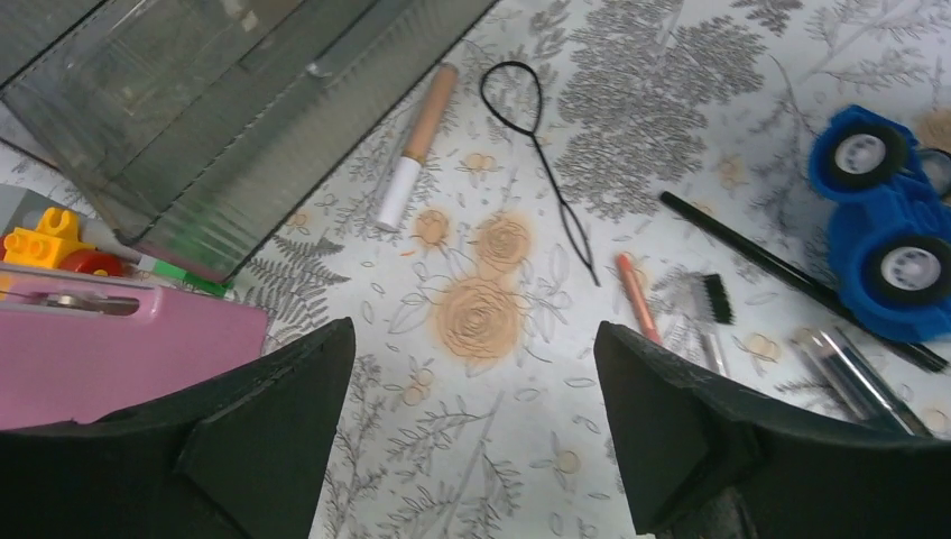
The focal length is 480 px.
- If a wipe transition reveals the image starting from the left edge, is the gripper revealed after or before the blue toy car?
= before
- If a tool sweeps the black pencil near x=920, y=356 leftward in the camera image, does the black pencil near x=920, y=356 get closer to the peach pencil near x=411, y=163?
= yes
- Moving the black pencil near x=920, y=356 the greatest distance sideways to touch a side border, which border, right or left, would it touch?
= left
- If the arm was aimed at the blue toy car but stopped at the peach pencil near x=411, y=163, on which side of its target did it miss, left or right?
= left
